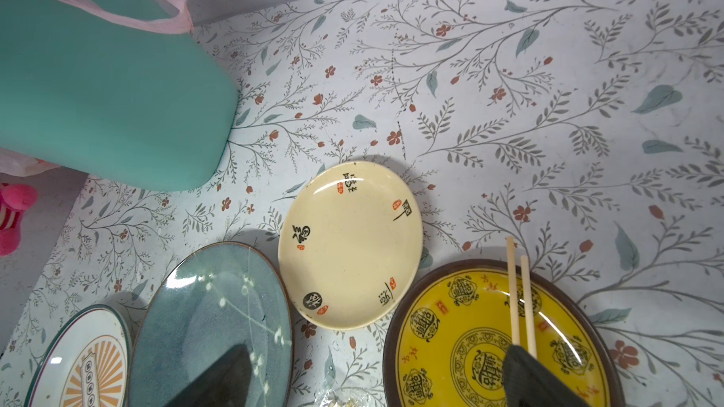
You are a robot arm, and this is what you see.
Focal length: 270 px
Input: Which direction, right or left, gets the smooth cream plate at pixel (x=350, y=249) over to the blue-grey plate at pixel (x=218, y=305)?
Output: left
Input: Which way, left or right, should the blue-grey plate at pixel (x=218, y=305) be dragged across the image to reach the yellow plate at pixel (x=447, y=341)?
Output: right
Input: To get the yellow plate at pixel (x=447, y=341) onto the smooth cream plate at pixel (x=350, y=249), is the required image direction down or up?
Output: up
